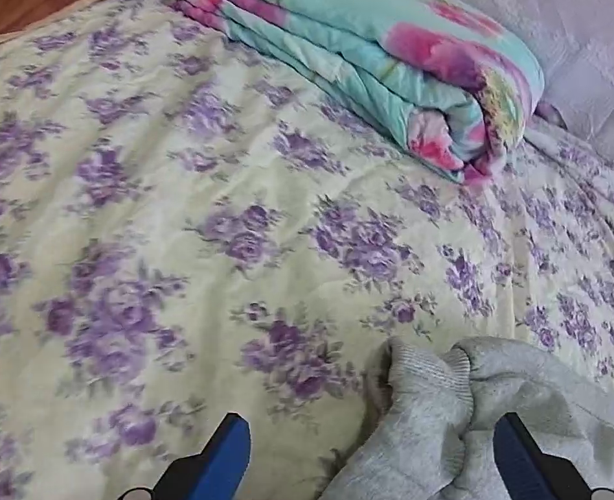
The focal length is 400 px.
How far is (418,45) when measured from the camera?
1.074 feet

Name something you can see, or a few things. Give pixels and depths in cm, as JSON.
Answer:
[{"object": "purple-flowered cover", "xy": [116, 255], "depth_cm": 18.1}]

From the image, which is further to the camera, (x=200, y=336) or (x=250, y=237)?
(x=250, y=237)

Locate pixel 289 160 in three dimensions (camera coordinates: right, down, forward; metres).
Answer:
(-0.013, -0.064, 0.280)

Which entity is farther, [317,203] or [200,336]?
[317,203]

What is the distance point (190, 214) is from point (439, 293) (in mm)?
162

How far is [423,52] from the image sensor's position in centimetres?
32.7

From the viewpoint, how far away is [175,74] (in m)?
0.301

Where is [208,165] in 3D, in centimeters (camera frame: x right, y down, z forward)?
(-6.3, -5.4, 24.6)

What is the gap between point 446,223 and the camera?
0.304 meters

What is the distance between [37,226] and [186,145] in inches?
4.29

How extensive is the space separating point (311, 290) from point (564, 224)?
1.504 feet

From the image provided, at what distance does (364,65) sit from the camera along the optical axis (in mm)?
357

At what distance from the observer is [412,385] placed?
160mm

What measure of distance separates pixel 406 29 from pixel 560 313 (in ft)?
1.032

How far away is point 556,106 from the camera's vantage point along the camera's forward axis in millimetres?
605

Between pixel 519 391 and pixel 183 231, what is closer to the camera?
pixel 519 391

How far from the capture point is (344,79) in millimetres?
366
